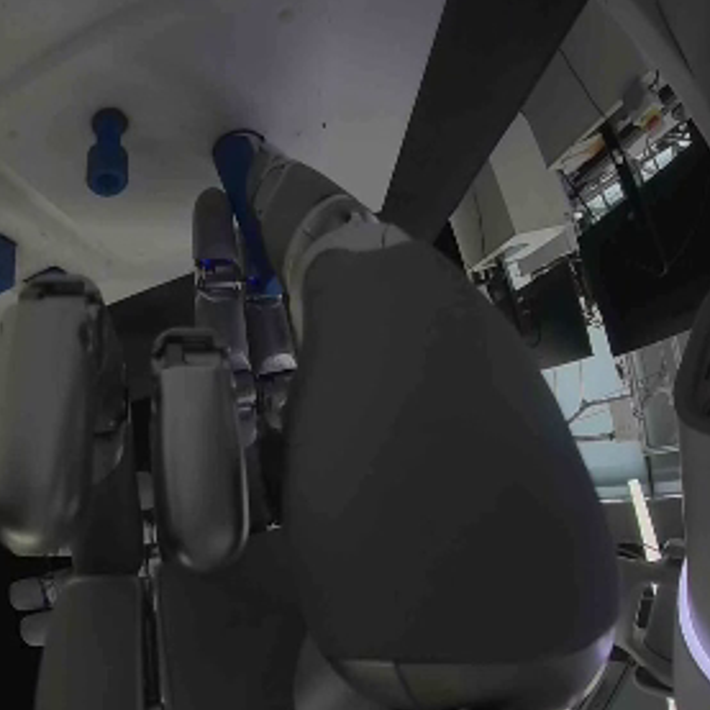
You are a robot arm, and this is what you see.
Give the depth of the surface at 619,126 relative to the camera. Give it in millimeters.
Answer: Estimated at 728 mm.
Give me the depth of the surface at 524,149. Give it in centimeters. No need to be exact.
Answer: Estimated at 136 cm.
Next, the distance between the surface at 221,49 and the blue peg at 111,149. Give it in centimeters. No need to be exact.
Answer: I'd say 4 cm.
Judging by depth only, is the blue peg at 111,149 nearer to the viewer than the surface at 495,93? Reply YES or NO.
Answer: YES.
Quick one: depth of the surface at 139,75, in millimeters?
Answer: 75 mm.
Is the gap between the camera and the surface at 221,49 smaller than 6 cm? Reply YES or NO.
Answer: NO.
